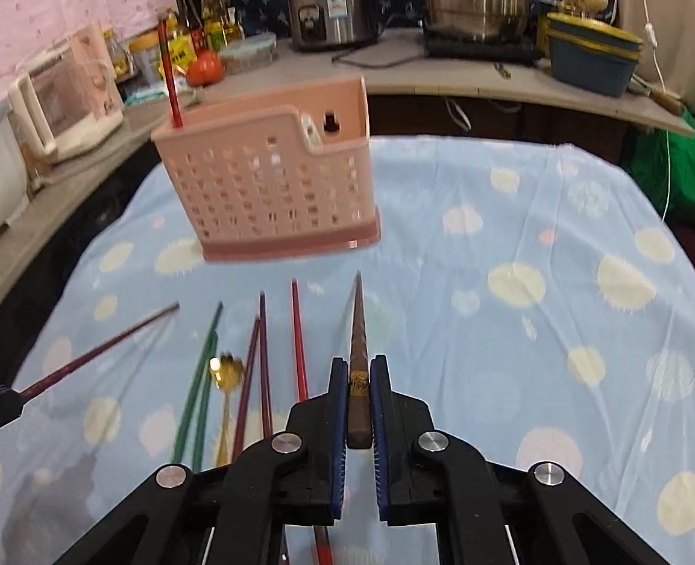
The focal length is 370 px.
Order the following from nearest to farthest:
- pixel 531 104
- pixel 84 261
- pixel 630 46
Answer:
1. pixel 84 261
2. pixel 630 46
3. pixel 531 104

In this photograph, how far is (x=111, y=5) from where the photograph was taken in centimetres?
70.4

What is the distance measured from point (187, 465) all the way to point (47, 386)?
0.18 meters

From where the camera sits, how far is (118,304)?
344 millimetres

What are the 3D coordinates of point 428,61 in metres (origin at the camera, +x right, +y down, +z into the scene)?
(0.176, -0.490, 0.712)

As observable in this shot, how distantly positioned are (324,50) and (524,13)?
0.52 meters

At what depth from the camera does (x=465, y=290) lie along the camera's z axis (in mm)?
297

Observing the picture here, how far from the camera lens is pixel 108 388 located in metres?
0.27

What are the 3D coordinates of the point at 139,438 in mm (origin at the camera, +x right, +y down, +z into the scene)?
(-163, 121, 241)

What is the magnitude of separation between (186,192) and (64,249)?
55.2 centimetres

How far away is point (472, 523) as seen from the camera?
0.164ft

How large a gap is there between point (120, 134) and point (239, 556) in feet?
2.45

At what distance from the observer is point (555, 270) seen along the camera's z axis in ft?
0.97

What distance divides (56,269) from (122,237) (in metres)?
0.42

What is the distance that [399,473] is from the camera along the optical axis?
0.07 metres

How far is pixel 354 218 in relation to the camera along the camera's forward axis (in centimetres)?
33.7

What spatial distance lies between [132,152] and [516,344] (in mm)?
666

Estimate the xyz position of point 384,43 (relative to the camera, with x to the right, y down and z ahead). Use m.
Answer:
(0.097, -0.656, 0.874)

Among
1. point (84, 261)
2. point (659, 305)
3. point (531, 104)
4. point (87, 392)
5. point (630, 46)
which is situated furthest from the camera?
point (531, 104)

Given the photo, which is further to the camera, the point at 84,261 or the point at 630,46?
the point at 630,46

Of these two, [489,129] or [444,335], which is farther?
[489,129]

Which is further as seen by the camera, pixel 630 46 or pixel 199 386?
pixel 630 46

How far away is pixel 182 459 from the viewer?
0.23m
